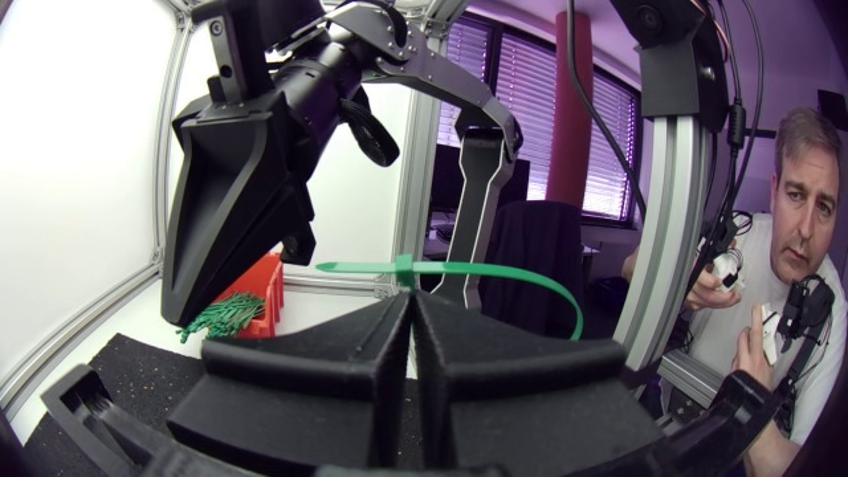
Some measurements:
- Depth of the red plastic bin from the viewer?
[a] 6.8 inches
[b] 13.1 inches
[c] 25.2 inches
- c
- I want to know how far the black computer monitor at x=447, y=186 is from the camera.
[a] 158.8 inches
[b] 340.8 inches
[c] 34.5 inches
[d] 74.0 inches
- d
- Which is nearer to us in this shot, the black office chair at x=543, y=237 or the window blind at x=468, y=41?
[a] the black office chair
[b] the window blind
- a
